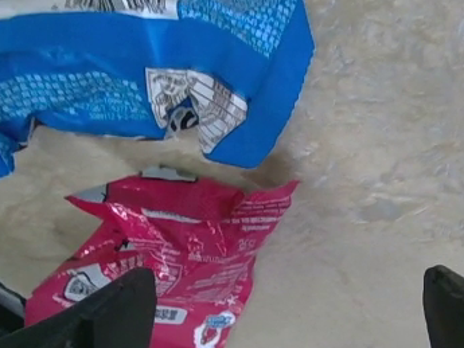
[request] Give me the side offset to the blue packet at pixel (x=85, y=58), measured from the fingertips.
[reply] About 5.2 cm to the left.
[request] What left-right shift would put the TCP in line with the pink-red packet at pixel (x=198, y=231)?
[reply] That's 3.1 cm to the left.
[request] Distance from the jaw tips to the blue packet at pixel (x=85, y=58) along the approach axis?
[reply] About 3.5 cm, forward only.
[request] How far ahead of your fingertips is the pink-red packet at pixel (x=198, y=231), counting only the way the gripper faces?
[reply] About 3.0 cm, forward only.
